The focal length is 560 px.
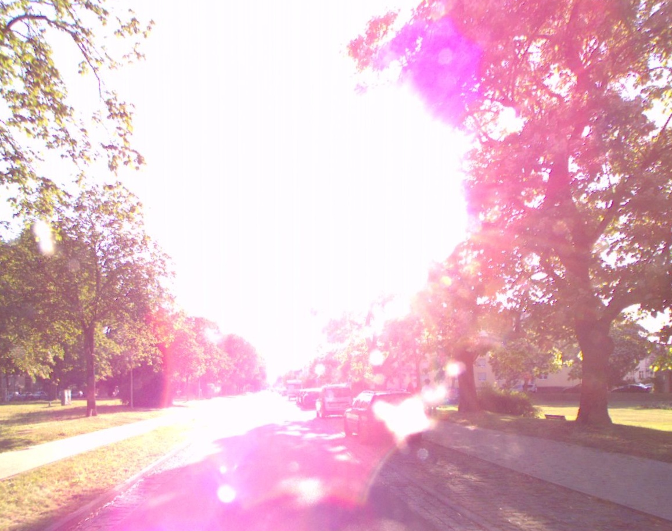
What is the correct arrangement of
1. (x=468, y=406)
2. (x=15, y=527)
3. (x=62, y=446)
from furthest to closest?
1. (x=468, y=406)
2. (x=62, y=446)
3. (x=15, y=527)

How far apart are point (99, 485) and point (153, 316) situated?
16.0m

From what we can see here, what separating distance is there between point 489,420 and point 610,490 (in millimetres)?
12937

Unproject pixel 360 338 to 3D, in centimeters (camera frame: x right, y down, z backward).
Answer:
(195, 642, -5035)

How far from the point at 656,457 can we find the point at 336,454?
6.42m

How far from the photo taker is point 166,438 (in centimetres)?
1645

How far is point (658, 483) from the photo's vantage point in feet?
27.3

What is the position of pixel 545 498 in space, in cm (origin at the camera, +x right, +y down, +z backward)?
(286, 316, -769)

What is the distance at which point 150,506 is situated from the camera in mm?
6973

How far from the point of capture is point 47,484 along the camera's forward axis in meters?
7.99

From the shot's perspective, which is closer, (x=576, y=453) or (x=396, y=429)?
(x=576, y=453)

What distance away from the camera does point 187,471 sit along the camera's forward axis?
10.3 metres

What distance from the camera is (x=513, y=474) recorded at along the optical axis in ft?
32.1

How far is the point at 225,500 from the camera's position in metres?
7.30

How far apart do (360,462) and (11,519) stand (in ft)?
25.1

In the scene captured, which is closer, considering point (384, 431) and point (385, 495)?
point (385, 495)

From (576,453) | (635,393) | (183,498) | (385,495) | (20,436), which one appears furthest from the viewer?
(635,393)

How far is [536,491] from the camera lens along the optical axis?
26.8 feet

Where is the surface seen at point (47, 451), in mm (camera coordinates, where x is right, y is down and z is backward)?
(-6837, 4210, -12052)

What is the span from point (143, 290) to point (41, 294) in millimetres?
4365

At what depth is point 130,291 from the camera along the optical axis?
23.2m

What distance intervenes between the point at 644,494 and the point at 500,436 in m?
8.73

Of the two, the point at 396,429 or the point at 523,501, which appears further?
the point at 396,429
